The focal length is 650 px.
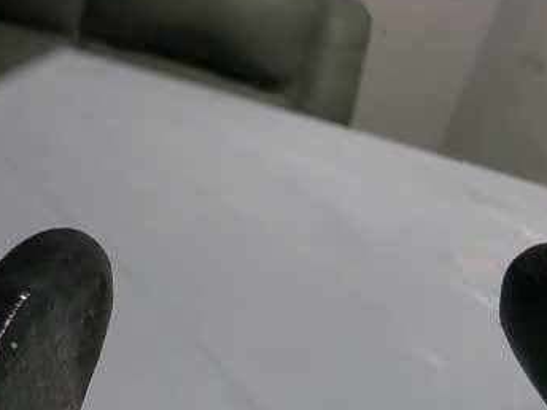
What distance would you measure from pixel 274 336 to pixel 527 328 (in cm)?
19.9

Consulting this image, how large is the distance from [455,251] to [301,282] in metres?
0.185

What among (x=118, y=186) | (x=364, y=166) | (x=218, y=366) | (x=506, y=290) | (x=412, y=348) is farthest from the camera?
(x=364, y=166)

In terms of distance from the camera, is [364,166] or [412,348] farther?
[364,166]

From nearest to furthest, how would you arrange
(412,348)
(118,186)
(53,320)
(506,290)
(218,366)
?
(53,320), (506,290), (218,366), (412,348), (118,186)

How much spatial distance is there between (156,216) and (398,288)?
146mm

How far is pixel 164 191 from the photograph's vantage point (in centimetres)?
41.9

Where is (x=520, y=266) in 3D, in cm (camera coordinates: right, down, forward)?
(3.7, 0.9, 9.7)

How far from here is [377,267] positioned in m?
0.407

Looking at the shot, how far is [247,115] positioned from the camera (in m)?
0.745

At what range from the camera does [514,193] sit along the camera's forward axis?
2.529 ft

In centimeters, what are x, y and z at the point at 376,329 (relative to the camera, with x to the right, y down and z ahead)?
(5.1, 6.1, 32.2)

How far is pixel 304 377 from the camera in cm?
26.2

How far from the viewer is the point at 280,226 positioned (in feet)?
1.388

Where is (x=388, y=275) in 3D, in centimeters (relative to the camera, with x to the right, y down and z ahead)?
(7.1, 4.3, 39.8)

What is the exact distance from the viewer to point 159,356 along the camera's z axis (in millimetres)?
244

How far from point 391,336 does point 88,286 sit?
0.253m

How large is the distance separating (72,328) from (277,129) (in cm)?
64.7

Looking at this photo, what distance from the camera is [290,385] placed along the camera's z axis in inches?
9.98

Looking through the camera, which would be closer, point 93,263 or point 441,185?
point 93,263

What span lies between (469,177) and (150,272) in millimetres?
555

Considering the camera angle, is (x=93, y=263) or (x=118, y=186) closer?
(x=93, y=263)

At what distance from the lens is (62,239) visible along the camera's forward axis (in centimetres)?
9.6
